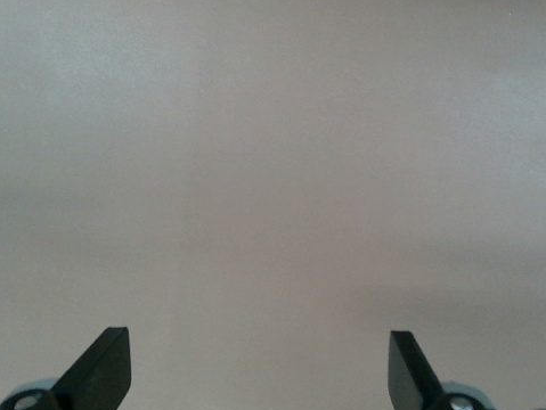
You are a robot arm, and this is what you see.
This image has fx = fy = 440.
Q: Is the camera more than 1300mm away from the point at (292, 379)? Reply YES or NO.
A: NO.
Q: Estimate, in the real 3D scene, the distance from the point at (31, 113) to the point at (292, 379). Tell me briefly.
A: Around 473mm, point to point.
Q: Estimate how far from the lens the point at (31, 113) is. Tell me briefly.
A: Roughly 553mm.
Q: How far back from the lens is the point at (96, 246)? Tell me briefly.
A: 573mm, roughly.
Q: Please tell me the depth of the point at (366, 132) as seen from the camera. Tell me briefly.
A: 531mm.
